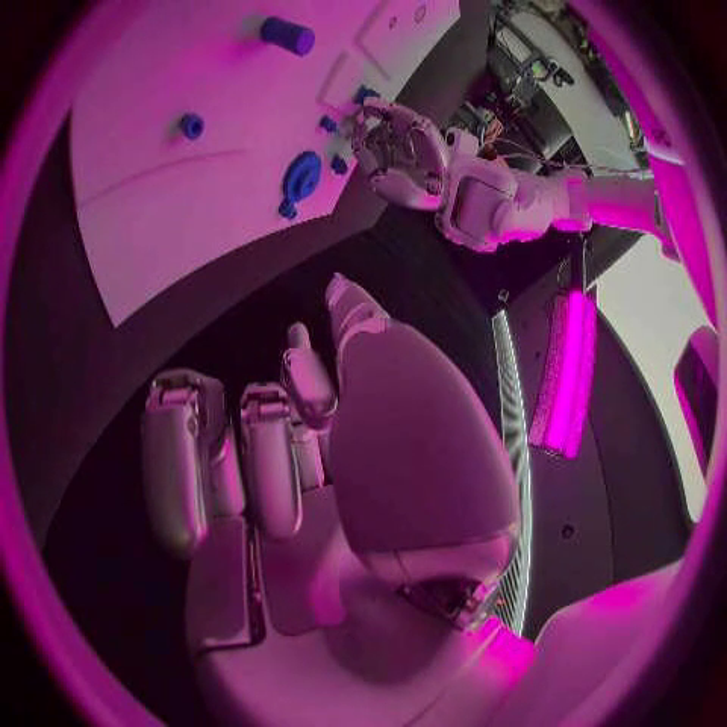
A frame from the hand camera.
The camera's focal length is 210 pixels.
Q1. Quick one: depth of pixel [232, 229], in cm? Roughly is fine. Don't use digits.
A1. twenty centimetres

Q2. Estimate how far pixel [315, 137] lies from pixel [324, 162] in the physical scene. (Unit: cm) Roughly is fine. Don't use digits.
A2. six centimetres

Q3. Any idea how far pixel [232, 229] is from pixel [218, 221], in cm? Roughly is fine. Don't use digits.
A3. three centimetres

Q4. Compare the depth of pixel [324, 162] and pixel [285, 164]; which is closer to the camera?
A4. pixel [285, 164]

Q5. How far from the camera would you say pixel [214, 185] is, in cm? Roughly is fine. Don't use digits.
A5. thirteen centimetres

